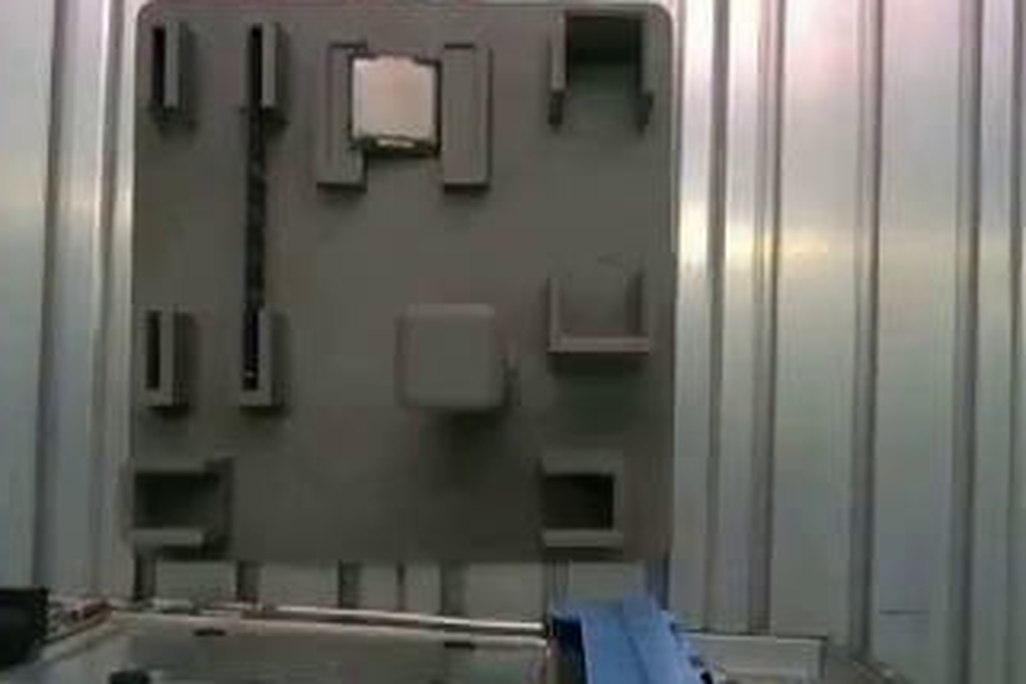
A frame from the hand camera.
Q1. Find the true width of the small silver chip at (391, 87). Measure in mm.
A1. 31

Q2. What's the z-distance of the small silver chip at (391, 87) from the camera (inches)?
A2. 19.0

